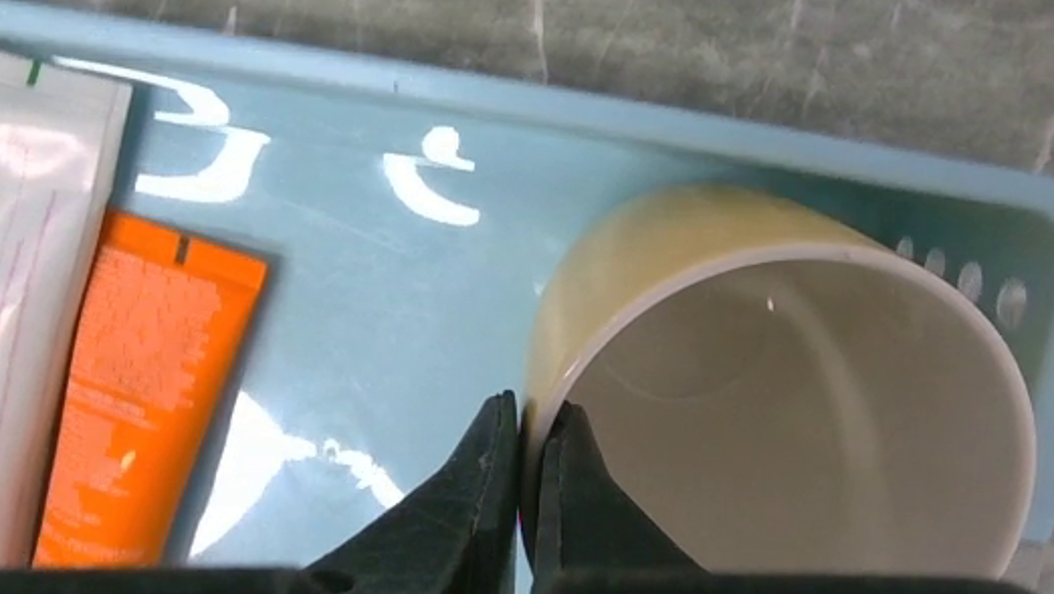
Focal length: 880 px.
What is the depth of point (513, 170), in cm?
22.4
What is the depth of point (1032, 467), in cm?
13.3
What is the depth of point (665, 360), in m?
0.213
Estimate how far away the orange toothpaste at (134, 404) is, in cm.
22.4
